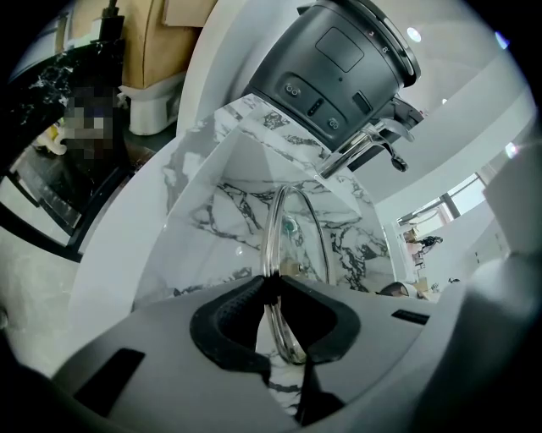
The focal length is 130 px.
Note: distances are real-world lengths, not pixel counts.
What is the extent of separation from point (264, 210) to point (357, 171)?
22.72 inches

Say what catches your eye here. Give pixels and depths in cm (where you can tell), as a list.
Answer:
- glass pot lid (296, 228)
- faucet (348, 151): 22.1 cm
- marble sink (212, 211): 24.1 cm

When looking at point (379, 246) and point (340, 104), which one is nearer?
point (379, 246)

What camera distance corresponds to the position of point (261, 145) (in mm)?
206

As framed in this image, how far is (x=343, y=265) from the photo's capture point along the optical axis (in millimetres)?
341

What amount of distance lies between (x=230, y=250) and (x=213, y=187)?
0.134m

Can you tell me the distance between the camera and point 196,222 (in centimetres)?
21.4

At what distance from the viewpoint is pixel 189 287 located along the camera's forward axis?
162mm

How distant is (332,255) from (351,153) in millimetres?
310

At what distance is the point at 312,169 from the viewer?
0.266m

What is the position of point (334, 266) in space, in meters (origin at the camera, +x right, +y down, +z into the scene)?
(0.208, 0.165, 0.363)

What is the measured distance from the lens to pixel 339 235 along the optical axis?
0.400m

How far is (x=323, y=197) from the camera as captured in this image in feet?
0.960

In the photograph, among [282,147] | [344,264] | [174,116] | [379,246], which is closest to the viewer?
[282,147]

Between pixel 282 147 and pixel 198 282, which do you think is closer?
pixel 198 282

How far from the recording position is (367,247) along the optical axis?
0.981ft

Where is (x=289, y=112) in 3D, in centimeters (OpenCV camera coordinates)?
(8.6, -44.2, 46.2)

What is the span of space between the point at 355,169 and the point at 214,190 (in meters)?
0.689
